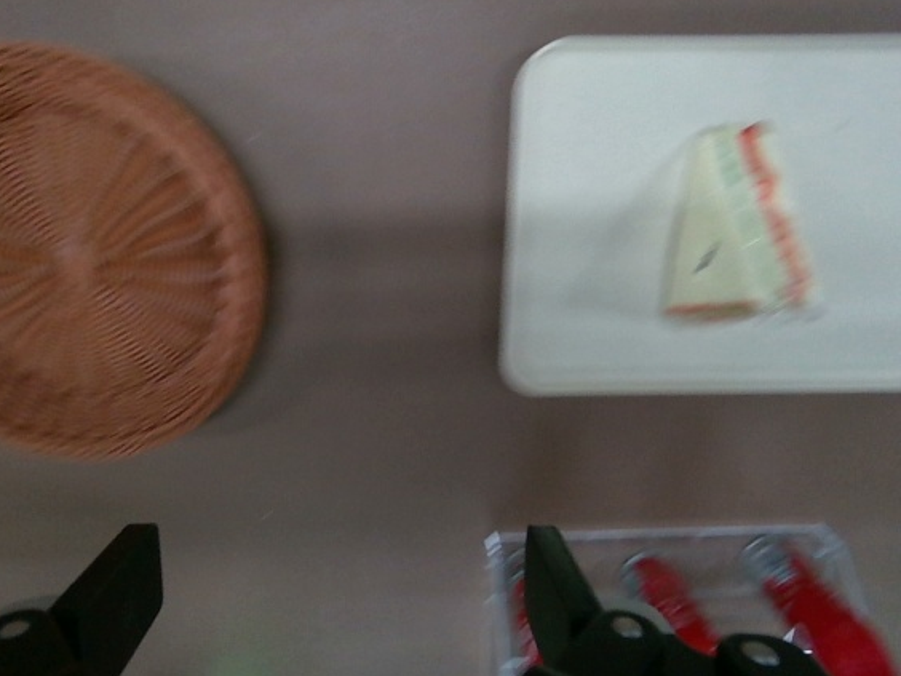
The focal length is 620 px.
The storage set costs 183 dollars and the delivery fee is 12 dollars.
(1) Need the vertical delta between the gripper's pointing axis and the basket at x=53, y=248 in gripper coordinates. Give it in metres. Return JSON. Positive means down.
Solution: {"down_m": -0.067}
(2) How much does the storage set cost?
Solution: 183 dollars
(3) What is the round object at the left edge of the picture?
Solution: A woven wicker basket
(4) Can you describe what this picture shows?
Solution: A round woven basket, a white tray holding a wedge-shaped item with an orange-red stripe, and a clear container of red items sit on a grayish-brown surface, with black gripper parts at the bottom.
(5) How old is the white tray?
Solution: The photo doesn't show how old the white tray is, so I can't tell.
